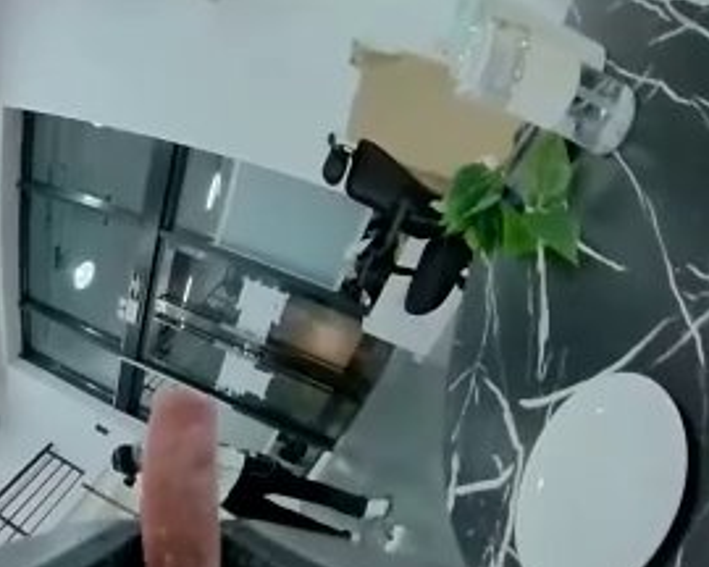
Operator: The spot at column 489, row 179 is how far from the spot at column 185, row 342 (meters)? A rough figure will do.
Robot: Roughly 3.92 m.
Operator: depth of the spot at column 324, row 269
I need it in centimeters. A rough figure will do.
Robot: Somewhere near 372 cm.
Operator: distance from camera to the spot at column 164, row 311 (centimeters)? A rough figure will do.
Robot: Its depth is about 383 cm.
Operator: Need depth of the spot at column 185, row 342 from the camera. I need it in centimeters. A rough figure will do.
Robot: Estimated at 395 cm.
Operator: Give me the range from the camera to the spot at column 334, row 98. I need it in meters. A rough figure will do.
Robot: That's 2.97 m.
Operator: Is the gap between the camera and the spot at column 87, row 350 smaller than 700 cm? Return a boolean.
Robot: True
